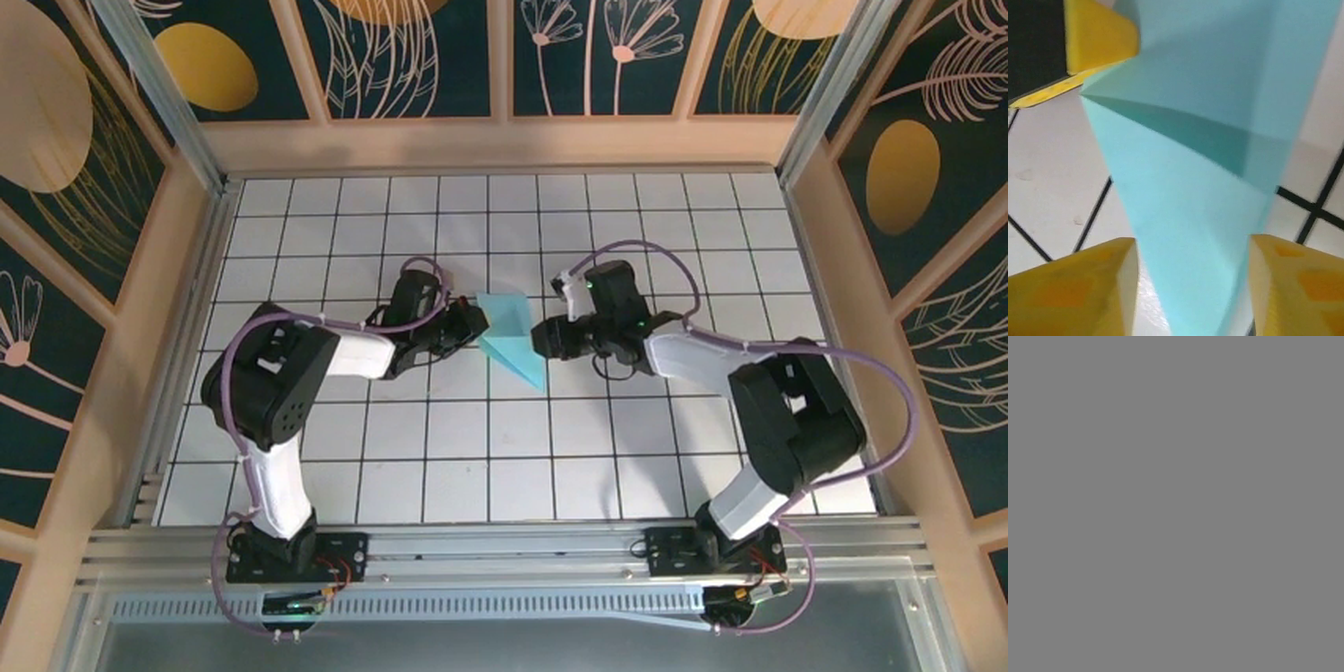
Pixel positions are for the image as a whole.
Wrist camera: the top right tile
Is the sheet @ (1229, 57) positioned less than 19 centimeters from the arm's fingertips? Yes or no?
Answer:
yes
